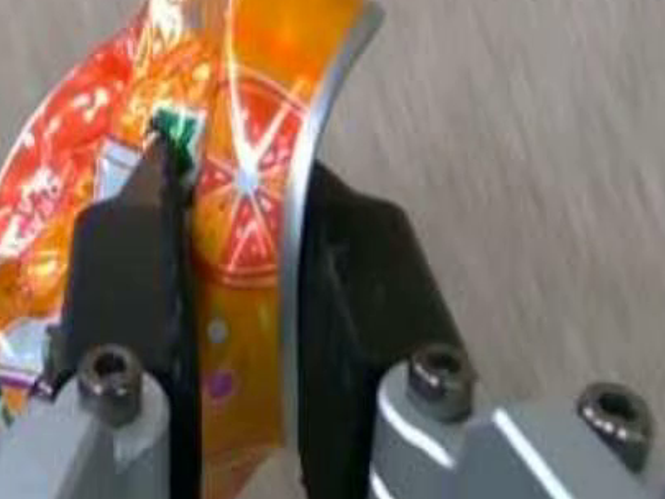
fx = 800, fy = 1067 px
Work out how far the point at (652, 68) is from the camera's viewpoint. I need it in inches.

10

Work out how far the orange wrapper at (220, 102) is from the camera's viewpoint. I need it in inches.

5

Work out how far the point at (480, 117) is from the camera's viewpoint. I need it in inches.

10

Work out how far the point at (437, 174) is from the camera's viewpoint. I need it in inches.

10

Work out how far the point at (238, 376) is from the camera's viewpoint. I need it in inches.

5

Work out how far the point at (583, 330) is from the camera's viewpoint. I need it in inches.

9

